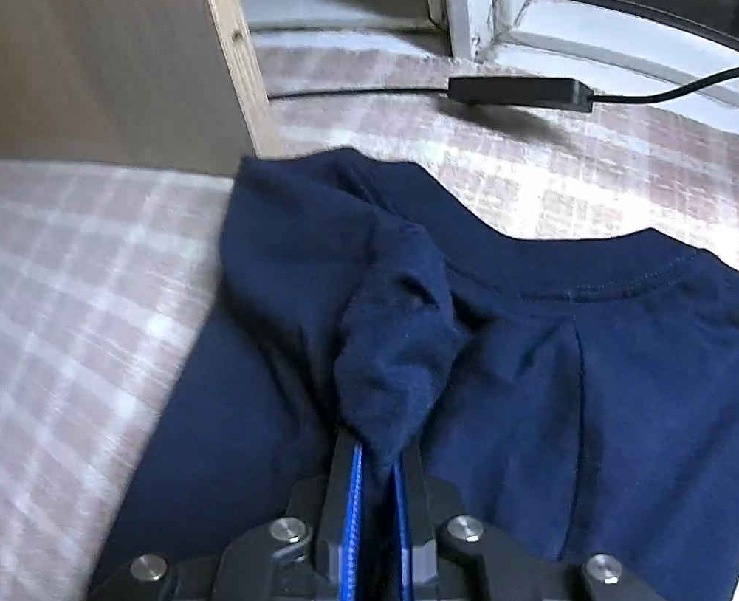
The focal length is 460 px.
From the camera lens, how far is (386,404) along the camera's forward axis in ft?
0.399

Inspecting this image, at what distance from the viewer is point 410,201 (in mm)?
171

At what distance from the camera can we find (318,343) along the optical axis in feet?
0.461

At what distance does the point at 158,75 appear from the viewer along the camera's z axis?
177 mm

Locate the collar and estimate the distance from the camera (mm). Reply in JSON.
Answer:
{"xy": [605, 287], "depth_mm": 142}

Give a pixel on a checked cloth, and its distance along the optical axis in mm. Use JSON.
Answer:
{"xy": [43, 377], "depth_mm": 184}

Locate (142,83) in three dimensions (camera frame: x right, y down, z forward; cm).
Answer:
(-11.0, -10.7, 18.3)

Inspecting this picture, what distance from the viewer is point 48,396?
0.178 metres

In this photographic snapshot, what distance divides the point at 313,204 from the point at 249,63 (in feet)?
0.246

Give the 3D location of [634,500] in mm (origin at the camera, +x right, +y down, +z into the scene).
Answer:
(81, 60, 112)

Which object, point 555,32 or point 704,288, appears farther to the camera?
point 555,32

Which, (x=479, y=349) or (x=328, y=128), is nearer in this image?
(x=479, y=349)

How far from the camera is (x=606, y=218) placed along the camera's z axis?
159mm

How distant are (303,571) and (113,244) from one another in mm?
201

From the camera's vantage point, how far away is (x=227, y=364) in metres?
0.157

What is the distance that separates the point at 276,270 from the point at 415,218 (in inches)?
2.14

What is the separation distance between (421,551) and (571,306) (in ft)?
0.330

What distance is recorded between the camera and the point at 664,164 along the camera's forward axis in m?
0.161

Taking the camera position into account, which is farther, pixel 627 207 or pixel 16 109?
pixel 16 109
